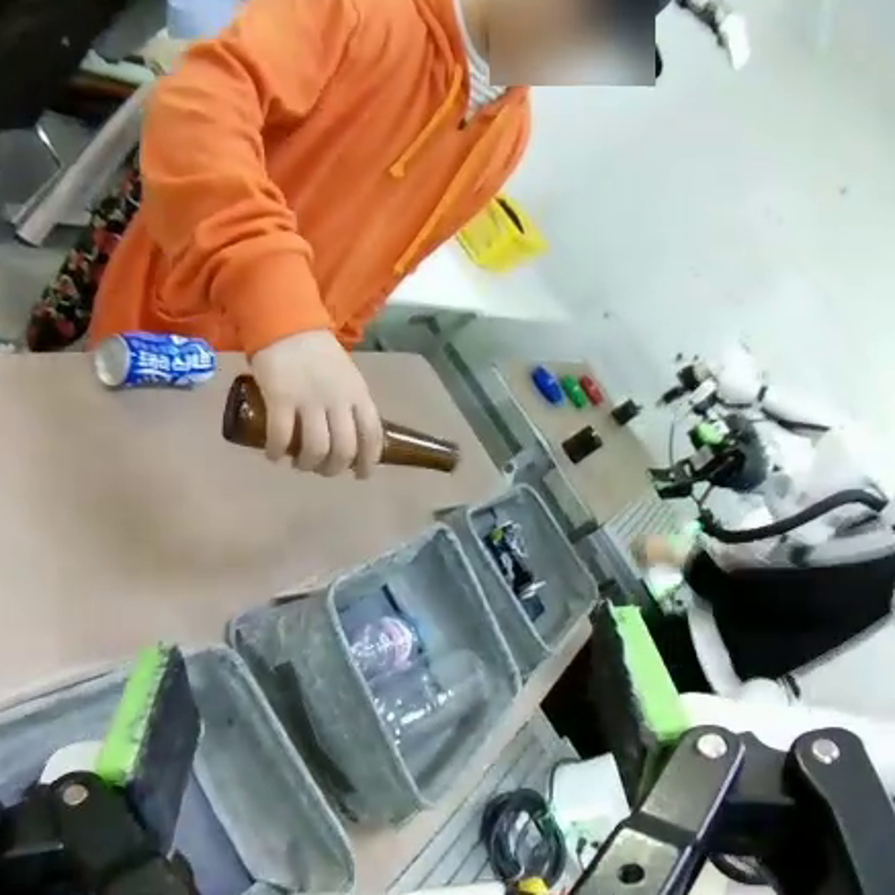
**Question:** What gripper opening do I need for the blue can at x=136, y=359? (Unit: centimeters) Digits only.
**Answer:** 5.3

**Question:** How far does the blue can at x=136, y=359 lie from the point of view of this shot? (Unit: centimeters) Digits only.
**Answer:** 70.1

